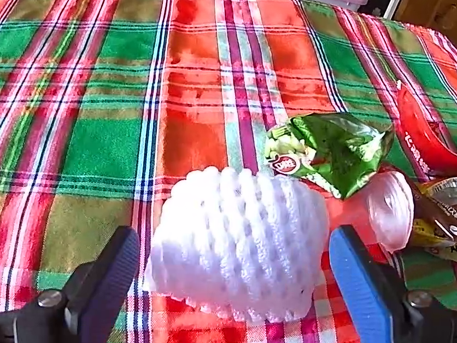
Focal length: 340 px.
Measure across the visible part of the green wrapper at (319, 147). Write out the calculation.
Physical size ≈ 5.9 cm
Opposite edges: (268, 131), (378, 167)
Size in the image = √((378 - 268)² + (167 - 131)²) = 116 px
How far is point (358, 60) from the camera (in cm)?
29.7
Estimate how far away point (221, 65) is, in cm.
24.5
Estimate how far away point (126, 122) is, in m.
0.197
